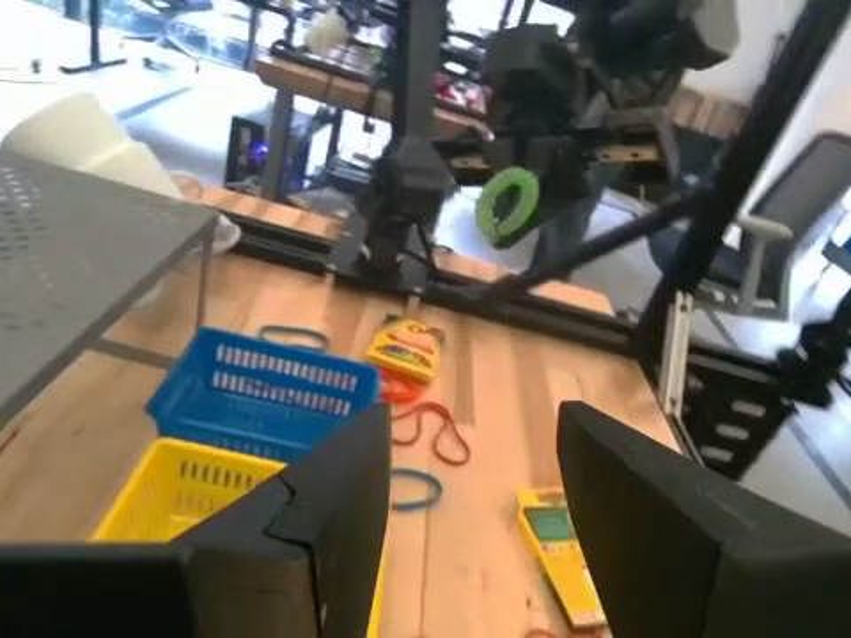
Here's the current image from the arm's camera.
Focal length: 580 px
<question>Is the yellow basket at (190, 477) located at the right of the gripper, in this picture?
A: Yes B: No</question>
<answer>B: No</answer>
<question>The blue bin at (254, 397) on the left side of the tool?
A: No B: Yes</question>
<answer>B: Yes</answer>
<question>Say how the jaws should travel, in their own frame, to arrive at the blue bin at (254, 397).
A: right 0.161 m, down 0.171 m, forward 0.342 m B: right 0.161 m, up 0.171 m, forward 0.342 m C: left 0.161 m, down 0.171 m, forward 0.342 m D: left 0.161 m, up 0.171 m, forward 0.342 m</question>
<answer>C: left 0.161 m, down 0.171 m, forward 0.342 m</answer>
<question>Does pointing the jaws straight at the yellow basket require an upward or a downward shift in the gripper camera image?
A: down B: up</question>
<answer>A: down</answer>
